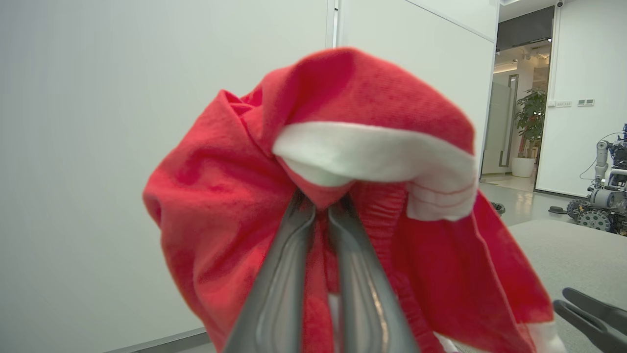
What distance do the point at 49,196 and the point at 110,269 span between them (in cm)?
22.4

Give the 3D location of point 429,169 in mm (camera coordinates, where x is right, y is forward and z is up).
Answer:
(32, 65, 0)

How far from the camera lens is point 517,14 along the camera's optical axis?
3302 mm

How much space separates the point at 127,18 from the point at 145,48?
7.0 cm

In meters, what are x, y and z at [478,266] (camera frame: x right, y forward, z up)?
(0.057, 0.080, -0.034)

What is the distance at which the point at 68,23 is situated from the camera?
0.472 metres

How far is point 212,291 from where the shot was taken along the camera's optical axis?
0.080 m

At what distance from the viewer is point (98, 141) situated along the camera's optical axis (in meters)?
0.538

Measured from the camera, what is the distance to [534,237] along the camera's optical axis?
0.759 m

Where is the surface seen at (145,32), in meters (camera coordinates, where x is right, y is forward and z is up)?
(-0.394, 0.545, 0.321)

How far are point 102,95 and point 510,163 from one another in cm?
524.2

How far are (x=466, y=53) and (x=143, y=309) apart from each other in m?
1.613

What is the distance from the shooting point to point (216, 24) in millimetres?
615

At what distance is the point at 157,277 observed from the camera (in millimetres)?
640

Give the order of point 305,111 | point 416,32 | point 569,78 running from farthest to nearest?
1. point 569,78
2. point 416,32
3. point 305,111

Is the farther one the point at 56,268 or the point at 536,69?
the point at 536,69

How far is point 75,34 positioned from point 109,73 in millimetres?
96

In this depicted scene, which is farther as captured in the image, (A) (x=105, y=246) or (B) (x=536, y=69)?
(B) (x=536, y=69)

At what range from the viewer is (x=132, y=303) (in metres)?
0.618

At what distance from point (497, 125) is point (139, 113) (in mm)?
4845

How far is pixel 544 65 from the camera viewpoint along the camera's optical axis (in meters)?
3.348

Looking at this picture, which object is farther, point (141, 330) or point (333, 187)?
point (141, 330)

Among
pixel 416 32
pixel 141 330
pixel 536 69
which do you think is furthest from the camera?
pixel 536 69
